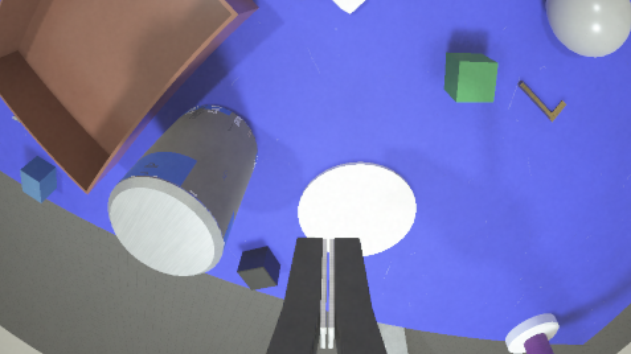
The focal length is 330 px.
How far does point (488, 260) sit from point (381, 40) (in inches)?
10.37

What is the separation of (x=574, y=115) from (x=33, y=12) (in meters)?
0.492

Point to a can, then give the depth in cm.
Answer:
(185, 192), 15.9 cm

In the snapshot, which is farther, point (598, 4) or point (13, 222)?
point (13, 222)

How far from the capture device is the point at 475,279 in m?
0.343

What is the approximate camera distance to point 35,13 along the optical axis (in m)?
0.198

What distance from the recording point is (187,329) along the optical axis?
6.010 feet

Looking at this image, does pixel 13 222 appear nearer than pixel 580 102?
No

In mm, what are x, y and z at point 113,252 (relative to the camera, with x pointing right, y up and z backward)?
(-1054, -406, -1495)

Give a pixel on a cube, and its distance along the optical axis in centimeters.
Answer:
(259, 268), 29.8 centimeters

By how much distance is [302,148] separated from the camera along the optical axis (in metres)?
0.262

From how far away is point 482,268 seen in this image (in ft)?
1.094

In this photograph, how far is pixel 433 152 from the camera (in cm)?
25.8

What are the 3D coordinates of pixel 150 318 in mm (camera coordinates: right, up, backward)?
(-1051, -909, -1817)

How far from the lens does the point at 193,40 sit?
0.215 m

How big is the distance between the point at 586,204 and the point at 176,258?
0.392 meters

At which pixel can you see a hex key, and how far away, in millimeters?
(541, 103), 223 millimeters

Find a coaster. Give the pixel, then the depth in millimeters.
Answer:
(357, 206), 286 millimeters

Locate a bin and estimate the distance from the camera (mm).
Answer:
(105, 33), 211 mm

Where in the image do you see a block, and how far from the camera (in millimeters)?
(470,77), 195 millimeters

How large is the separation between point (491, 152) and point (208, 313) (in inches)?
71.22

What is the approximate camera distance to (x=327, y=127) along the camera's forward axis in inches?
9.90

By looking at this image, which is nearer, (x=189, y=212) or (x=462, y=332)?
(x=189, y=212)
